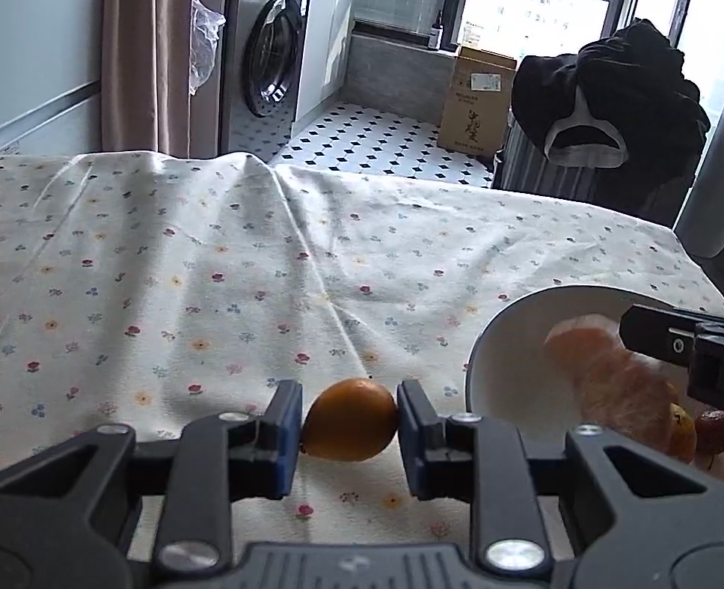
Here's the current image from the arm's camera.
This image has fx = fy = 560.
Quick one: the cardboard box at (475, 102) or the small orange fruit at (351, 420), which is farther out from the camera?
the cardboard box
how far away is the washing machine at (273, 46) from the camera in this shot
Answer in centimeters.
around 169.5 cm
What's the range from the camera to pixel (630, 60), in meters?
around 1.023 m
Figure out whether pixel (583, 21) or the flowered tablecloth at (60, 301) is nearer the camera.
the flowered tablecloth at (60, 301)
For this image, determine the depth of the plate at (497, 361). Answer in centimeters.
around 26.0 cm
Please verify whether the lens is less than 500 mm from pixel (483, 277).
yes
